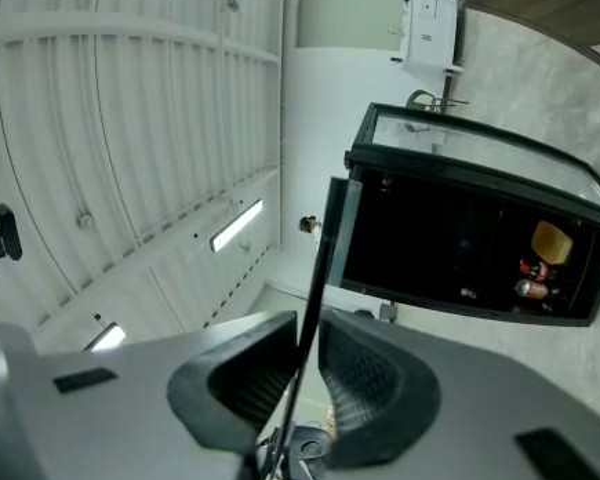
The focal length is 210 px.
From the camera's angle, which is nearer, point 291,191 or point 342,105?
point 342,105

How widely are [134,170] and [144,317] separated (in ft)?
5.01

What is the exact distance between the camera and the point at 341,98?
105.88 inches

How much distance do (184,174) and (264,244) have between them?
255.8 cm

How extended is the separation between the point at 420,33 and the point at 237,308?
4774mm

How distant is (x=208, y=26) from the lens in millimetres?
1438

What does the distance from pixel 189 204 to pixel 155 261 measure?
74.3 centimetres

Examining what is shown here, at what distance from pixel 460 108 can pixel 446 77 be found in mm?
641

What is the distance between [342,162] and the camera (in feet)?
10.54

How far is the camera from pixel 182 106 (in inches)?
65.04

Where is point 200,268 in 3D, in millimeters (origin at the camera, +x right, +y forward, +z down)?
(-1324, 2674, 399)

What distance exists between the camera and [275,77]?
106.66 inches

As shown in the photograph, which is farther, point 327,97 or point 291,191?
point 291,191

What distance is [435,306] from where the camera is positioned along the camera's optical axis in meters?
0.51

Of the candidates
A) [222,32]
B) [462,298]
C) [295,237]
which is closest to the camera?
[462,298]

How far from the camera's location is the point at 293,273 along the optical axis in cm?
416.8

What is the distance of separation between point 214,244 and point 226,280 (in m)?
1.30

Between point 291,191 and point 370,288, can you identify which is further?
point 291,191

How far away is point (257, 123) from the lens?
288.9 cm

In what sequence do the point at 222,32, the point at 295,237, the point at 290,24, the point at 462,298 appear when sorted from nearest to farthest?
the point at 462,298 < the point at 222,32 < the point at 290,24 < the point at 295,237

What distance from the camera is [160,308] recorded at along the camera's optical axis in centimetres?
213.9

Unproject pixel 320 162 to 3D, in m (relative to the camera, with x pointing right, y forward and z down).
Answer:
(0.350, 3.349, -1.315)

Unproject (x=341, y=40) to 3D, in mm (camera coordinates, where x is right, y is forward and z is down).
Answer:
(601, 2223, -2916)
